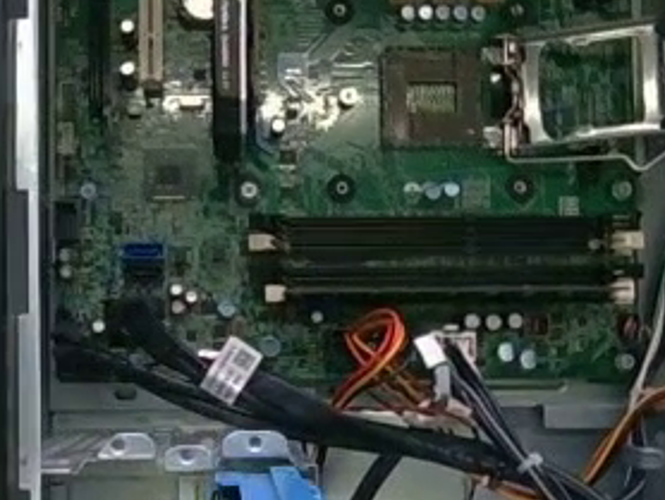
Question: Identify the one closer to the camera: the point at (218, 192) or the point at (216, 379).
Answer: The point at (216, 379) is closer to the camera.

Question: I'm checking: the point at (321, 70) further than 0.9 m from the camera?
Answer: no

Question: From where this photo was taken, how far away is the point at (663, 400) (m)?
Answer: Maybe 0.384 m.

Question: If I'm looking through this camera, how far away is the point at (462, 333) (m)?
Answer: I'd estimate 0.379 m.

